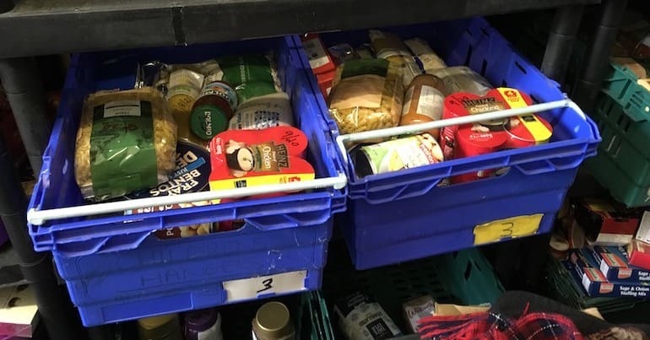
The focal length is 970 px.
<question>Say whether the blue plastic crate located at (197,262) is located less than 2 ft from the camera that shot this. True or false?</question>
<answer>False.</answer>
<question>depth of the package with orange label located at (258,158)
Round it. Use a full sentence.</question>
<answer>From where the picture was taken, the package with orange label located at (258,158) is about 4 ft away.</answer>
<question>what is distance of the bag of pasta located at (124,143) to the camera
Round it. Use a full sentence.</question>
<answer>From the look of it, the bag of pasta located at (124,143) is 4 ft from the camera.</answer>
<question>How long would a straight line from the blue plastic crate located at (197,262) to the tin can located at (398,154) be? Round it. Reply in plain English.</question>
<answer>Straight-line distance, the blue plastic crate located at (197,262) to the tin can located at (398,154): 1 ft.</answer>
<question>What is the true 3D distance from the spot at (318,216) to the spot at (540,174)? Round it. Use a full sentence.</question>
<answer>The straight-line distance between the spot at (318,216) and the spot at (540,174) is 1 ft.</answer>
<question>How far does the tin can located at (398,154) lie from the point of view of this shot? Round it. Use a full sentence.</question>
<answer>The z-distance from the camera to the tin can located at (398,154) is 4 ft.</answer>
<question>Estimate the camera's range to the spot at (198,148). Round it. Use a full sentence.</question>
<answer>From the look of it, the spot at (198,148) is 4 ft from the camera.</answer>
